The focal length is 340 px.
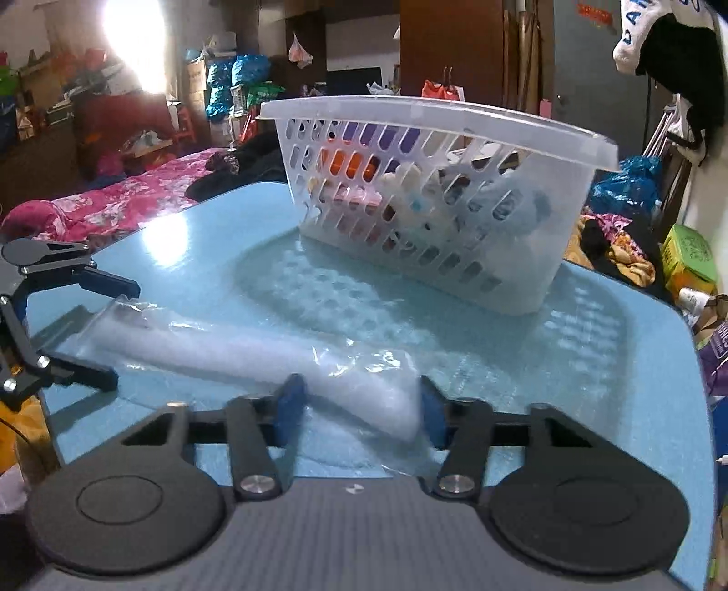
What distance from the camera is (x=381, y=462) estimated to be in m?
0.125

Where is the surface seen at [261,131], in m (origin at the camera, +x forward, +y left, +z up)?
(2.667, 0.867, 1.549)

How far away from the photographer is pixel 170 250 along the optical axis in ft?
1.007

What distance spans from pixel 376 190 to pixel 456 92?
226.5 cm

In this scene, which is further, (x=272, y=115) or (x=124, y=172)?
(x=124, y=172)

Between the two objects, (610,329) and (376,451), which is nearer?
(376,451)

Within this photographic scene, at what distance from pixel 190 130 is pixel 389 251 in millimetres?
3591

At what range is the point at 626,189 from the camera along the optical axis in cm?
103.7

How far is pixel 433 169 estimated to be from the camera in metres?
0.192

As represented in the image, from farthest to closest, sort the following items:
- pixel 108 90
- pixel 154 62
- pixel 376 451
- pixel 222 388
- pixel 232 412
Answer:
pixel 154 62, pixel 108 90, pixel 222 388, pixel 376 451, pixel 232 412

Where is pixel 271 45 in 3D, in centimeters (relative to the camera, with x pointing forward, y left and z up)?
(248.1, 83.7, 249.8)

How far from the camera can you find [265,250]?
29.9 cm

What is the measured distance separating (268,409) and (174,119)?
361.4 centimetres

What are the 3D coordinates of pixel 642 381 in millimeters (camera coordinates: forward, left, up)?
(163, -188, -51)

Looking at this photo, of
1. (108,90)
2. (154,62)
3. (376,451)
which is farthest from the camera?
(154,62)

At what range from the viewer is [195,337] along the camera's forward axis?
18.5 centimetres

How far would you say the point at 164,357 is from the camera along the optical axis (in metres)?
0.180

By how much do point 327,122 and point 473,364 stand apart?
7.40 inches

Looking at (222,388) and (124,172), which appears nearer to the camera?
(222,388)

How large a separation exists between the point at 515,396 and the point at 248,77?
327.4 centimetres

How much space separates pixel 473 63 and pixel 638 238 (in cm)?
171.1

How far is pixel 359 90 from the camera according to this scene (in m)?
2.550

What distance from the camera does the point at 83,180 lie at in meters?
1.968
